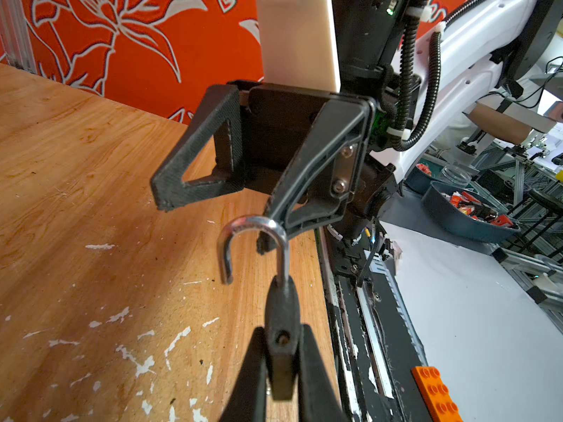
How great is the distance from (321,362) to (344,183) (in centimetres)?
9.1

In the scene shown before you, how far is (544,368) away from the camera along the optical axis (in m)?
0.389

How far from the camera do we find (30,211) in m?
0.284

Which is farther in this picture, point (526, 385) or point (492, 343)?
point (492, 343)

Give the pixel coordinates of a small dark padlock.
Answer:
(281, 329)

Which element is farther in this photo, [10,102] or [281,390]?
[10,102]

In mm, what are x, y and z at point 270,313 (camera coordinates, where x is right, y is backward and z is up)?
(-4, -86, -34)

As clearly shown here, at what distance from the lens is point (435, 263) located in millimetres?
499

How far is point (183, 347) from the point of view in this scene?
0.239 m

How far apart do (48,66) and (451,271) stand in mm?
1039

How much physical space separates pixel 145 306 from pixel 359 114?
10.56 inches

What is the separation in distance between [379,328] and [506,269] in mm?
485

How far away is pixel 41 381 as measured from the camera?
190 mm

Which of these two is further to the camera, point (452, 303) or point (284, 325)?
point (452, 303)

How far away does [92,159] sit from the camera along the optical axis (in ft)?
1.247

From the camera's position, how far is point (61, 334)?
214mm

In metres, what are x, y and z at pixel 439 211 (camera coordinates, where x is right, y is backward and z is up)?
(0.417, -0.629, 0.000)

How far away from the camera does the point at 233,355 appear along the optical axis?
249 mm
